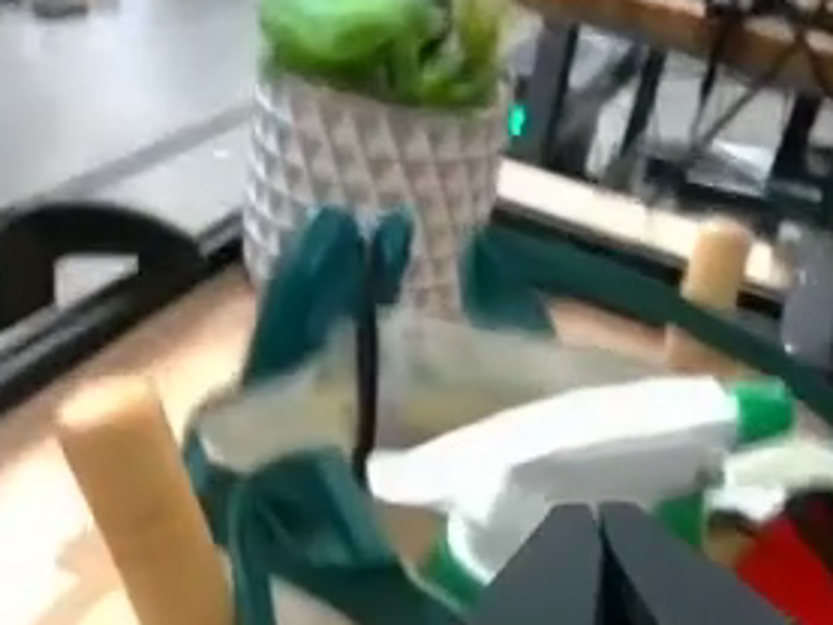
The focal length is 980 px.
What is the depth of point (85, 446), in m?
0.158
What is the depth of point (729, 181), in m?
2.775
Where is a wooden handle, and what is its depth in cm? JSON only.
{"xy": [112, 422], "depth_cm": 15.8}
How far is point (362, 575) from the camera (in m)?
0.188
